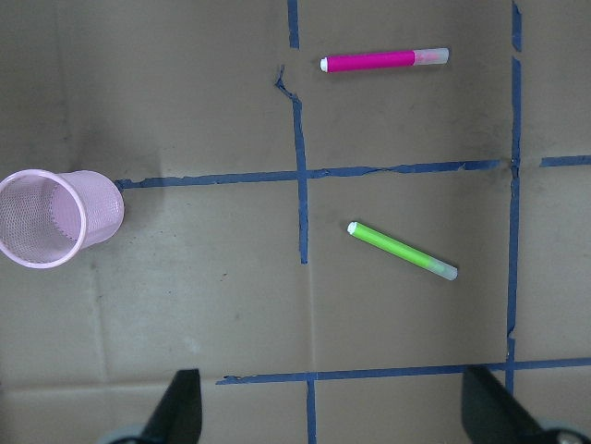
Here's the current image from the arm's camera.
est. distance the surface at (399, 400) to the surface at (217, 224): 302 mm
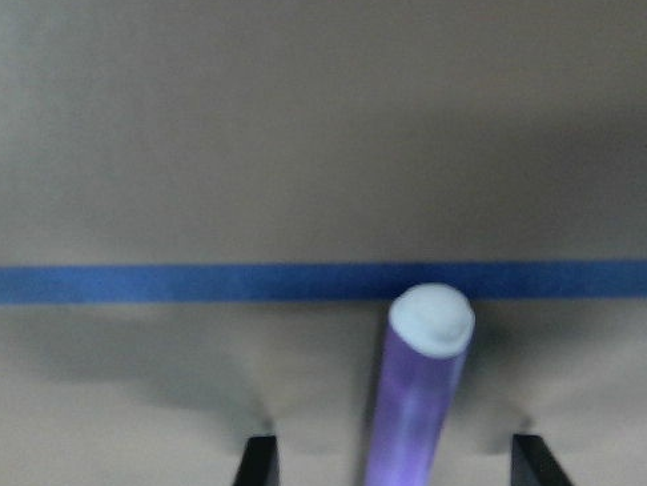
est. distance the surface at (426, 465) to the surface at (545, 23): 99 mm
